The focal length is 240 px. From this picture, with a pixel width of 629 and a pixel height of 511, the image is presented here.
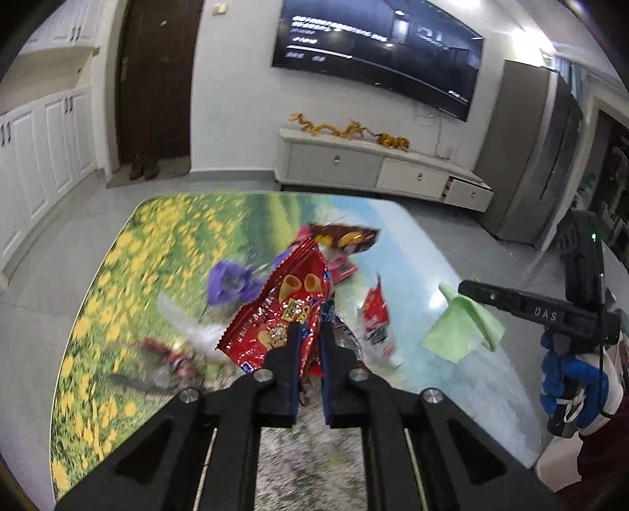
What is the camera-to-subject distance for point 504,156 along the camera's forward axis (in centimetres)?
144.6

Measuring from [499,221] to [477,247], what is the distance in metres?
0.49

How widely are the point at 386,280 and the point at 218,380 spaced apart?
25.2cm

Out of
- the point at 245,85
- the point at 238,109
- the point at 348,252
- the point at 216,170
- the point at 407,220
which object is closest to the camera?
the point at 348,252

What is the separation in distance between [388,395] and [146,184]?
1996 millimetres

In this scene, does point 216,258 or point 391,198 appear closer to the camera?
point 216,258

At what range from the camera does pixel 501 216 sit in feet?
5.22

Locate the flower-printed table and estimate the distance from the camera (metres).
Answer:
[130, 275], 0.262 metres

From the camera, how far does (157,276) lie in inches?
10.69

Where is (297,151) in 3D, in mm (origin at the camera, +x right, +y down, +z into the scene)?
(-77, -641, 1254)

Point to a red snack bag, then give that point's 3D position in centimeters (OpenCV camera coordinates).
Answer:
(283, 307), at (-1.6, 2.5, 13.9)

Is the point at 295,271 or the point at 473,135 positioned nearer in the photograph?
the point at 295,271

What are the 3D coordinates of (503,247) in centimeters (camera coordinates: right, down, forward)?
(170.1, -15.8, 164.3)

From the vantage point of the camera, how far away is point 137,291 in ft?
0.81

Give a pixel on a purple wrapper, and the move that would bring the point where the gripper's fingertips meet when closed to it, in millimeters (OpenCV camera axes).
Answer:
(232, 283), offset (-79, -16, 101)

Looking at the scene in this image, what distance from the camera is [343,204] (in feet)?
1.60

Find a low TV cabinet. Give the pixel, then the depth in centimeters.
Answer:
(374, 165), 140.1 centimeters

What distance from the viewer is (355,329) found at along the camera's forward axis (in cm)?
26.2

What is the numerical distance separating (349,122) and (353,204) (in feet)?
4.18

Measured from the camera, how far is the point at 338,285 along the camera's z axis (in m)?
0.31

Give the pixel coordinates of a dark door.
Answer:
(157,79)

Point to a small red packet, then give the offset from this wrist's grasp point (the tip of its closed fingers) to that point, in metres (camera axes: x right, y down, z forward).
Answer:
(376,311), offset (0.069, 0.015, 0.119)

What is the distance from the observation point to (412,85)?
3.978ft
